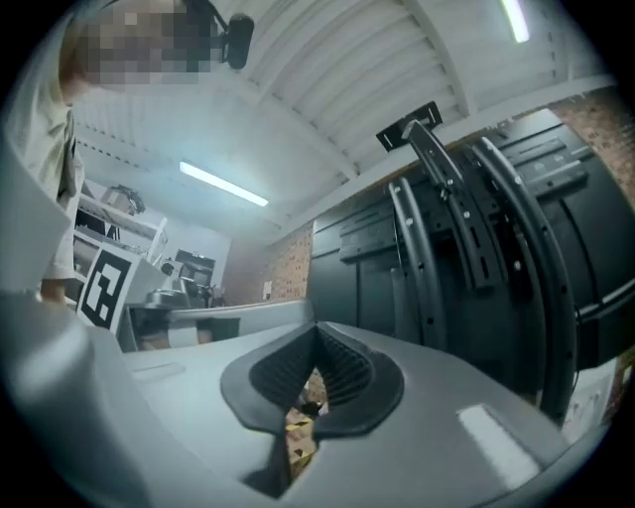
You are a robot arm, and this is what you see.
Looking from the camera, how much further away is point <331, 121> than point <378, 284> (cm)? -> Approximately 82.4 centimeters.
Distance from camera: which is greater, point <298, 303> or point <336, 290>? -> Point <336, 290>.
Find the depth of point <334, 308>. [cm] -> Approximately 48.5 centimeters.
